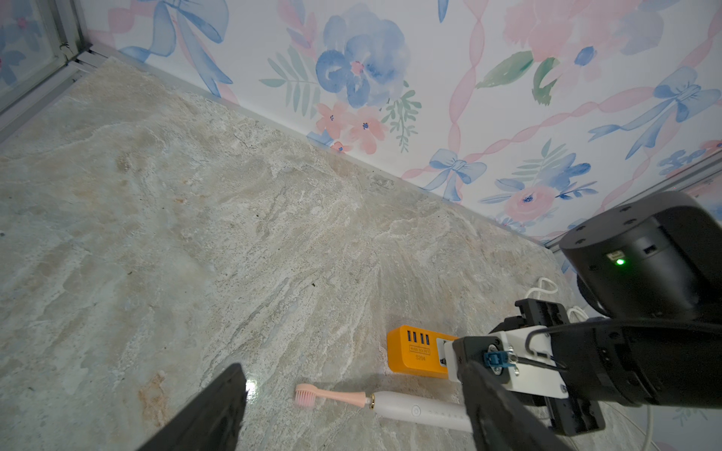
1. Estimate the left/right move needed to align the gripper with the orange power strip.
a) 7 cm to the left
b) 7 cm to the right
b
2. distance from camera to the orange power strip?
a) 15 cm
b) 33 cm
b
